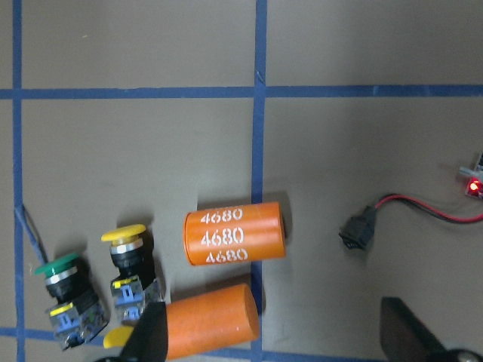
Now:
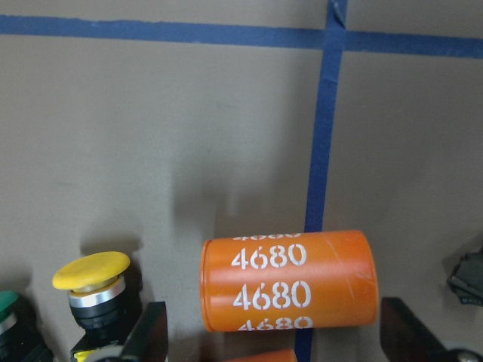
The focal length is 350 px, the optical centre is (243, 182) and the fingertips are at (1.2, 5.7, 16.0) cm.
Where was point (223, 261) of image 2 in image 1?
[196, 221]
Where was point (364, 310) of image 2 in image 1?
[274, 243]
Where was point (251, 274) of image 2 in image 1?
[211, 226]
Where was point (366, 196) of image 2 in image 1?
[286, 183]
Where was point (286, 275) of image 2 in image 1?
[230, 225]
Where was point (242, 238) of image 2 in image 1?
[209, 209]
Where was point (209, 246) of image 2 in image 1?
[189, 215]
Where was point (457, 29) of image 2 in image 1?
[330, 81]
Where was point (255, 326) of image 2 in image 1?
[215, 257]
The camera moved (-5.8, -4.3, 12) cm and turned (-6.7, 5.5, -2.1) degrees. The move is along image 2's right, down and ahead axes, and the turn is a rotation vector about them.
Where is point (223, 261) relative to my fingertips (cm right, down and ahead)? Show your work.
Same point in image 1: (196, 221)
Lens distortion: small
With the camera's turn undone = (196, 221) rotated by (6.7, -5.5, 2.1) degrees = (161, 178)
Shift in y = 178 - 261 = -83 px
Pixels from centre = 178 - 182 = -4 px
Depth = (focal length * move down - pixels from centre * move ahead) / shift = (350 * (-4.3) - (-4) * 12) / (-83) = (-1505 - (-48)) / (-83) = -1457 / (-83) = 17.6 cm
Right of the camera = (x - centre x) * depth / focal length = (223 - 243) * 17.6 / 350 = -1.0 cm
Down from the camera = (y - centre y) * depth / focal length = (261 - 182) * 17.6 / 350 = 4.0 cm
From the fingertips = (right, down, depth) - fingertips = (-1.0, 4.0, 17.6) - (1.2, 5.7, 16.0) = (-2.2, -1.7, 1.6) cm
Is that point where the fingertips would close? no
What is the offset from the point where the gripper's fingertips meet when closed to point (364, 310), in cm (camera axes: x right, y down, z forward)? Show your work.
Same point in image 1: (274, 243)
Lens distortion: small
With the camera's turn undone = (274, 243) rotated by (6.7, -5.5, 2.1) degrees = (239, 202)
Shift in x = 239 - 364 = -125 px
Pixels from centre = 239 - 243 = -4 px
Depth = (focal length * move right - pixels from centre * move ahead) / shift = (350 * (-5.8) - (-4) * 12) / (-125) = (-2030 - (-48)) / (-125) = -1982 / (-125) = 15.9 cm
Right of the camera = (x - centre x) * depth / focal length = (364 - 243) * 15.9 / 350 = 5.5 cm
Down from the camera = (y - centre y) * depth / focal length = (310 - 182) * 15.9 / 350 = 5.8 cm
From the fingertips = (right, down, depth) - fingertips = (5.5, 5.8, 15.9) - (1.2, 5.7, 16.0) = (4.3, 0.1, -0.1) cm
Is that point where the fingertips would close? maybe
